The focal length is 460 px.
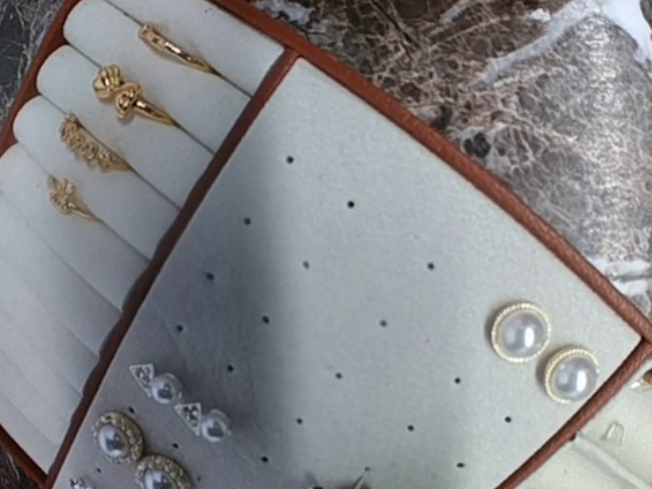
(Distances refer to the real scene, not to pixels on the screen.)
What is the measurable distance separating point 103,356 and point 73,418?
0.027 meters

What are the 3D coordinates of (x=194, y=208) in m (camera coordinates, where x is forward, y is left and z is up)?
(0.091, 0.027, 0.007)

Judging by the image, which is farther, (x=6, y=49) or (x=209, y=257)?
(x=6, y=49)

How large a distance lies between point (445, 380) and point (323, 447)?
0.099ft

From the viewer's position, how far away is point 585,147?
0.307ft

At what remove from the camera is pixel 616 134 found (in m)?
0.091

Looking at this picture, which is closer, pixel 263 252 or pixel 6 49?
pixel 263 252

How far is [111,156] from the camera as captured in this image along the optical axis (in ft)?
0.308

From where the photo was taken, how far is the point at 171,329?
9.6 centimetres

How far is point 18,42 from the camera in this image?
122 millimetres

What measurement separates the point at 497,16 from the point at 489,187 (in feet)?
0.151

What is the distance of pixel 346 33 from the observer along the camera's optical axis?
101mm

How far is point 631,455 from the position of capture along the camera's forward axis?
9.7cm

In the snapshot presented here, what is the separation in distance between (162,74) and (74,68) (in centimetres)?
2.6

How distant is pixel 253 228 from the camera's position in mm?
89

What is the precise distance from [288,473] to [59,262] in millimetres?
76

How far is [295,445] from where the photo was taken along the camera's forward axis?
0.094 meters

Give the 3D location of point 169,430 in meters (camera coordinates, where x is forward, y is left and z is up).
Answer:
(0.101, 0.038, -0.044)

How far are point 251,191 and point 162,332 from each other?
1.48 inches

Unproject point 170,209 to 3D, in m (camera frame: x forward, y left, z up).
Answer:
(0.092, 0.032, 0.007)

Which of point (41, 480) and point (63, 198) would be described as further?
point (41, 480)
